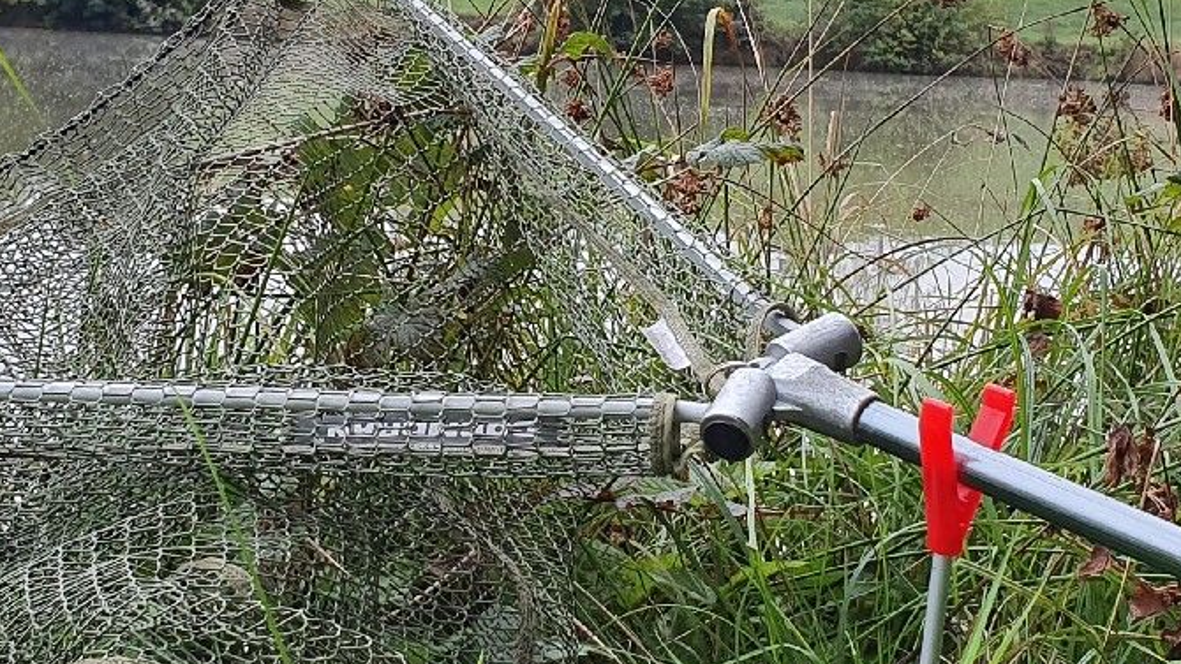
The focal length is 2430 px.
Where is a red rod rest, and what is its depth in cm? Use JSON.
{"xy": [949, 471], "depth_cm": 105.4}
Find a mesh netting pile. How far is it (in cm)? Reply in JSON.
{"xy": [118, 471], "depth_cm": 136.1}
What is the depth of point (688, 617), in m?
1.525
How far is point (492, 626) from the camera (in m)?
1.369
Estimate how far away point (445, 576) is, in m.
1.355
